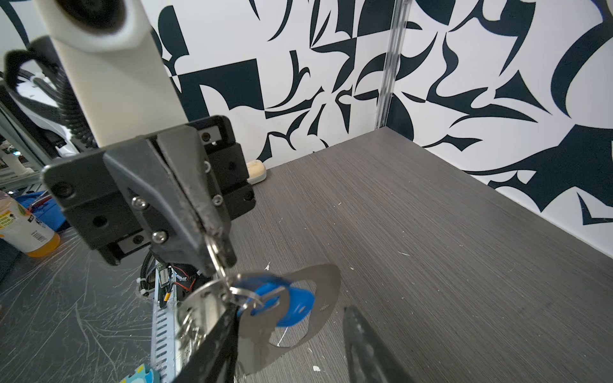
Q1. Compare the depth of the surface at (x=310, y=104) and the surface at (x=146, y=271). Which is farther?
(1) the surface at (x=310, y=104)
(2) the surface at (x=146, y=271)
A1. 1

Q2. Compare the depth of the surface at (x=497, y=230) and the surface at (x=390, y=113). Which is farther?
(1) the surface at (x=497, y=230)
(2) the surface at (x=390, y=113)
A2. 2

Q3. Compare the depth of the surface at (x=94, y=121) and the surface at (x=228, y=77). Which is farther?
(1) the surface at (x=94, y=121)
(2) the surface at (x=228, y=77)
A3. 2

Q4. What distance separates the surface at (x=342, y=176) from the camera?
(1) 133.7 centimeters
(2) 65.8 centimeters
A4. 2

Q5. What's the length of the vector from the surface at (x=390, y=113) to the surface at (x=342, y=176)?
(1) 21.7 centimeters
(2) 12.2 centimeters
(3) 38.6 centimeters
A5. 3

Q6. Distance between the surface at (x=146, y=271) and the surface at (x=310, y=104) please
(1) 64.3 centimeters
(2) 385.8 centimeters
(3) 116.8 centimeters
(4) 212.3 centimeters
A6. 1

